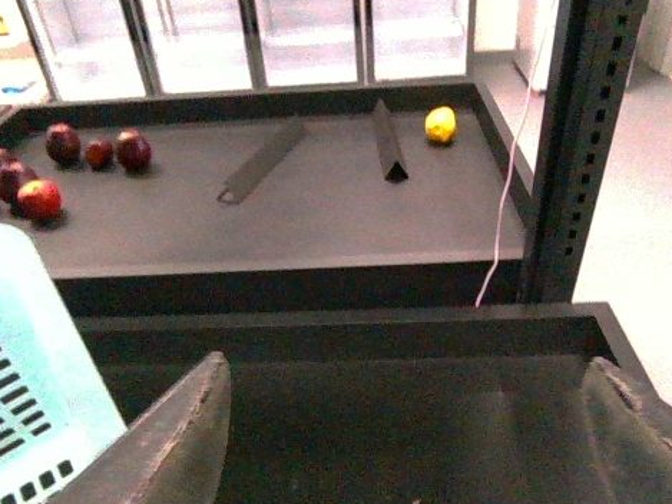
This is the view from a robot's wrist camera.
What's the camera depth reading for the yellow fruit at (440, 122) in inches?
Answer: 48.5
Depth check: which is nearer the camera, the spot at pixel (12, 298) or the spot at pixel (611, 96)?
Answer: spot at pixel (12, 298)
Of the spot at pixel (589, 183) and the spot at pixel (98, 464), which has the smaller depth?
Answer: spot at pixel (98, 464)
Need depth of the spot at pixel (414, 394) from the camera. I need it in inches.
Answer: 27.6
i need the depth for the spot at pixel (419, 388)
I need it in inches.
Answer: 27.9
distance the spot at pixel (207, 195) and the yellow fruit at (440, 122)
I need it in inches.
Answer: 20.5
How far is the spot at pixel (207, 195) from where the picture was taken in inches?
Answer: 44.4
Determine the distance from the spot at pixel (12, 298) to the spot at pixel (419, 388). I need it in inches.
Answer: 19.4
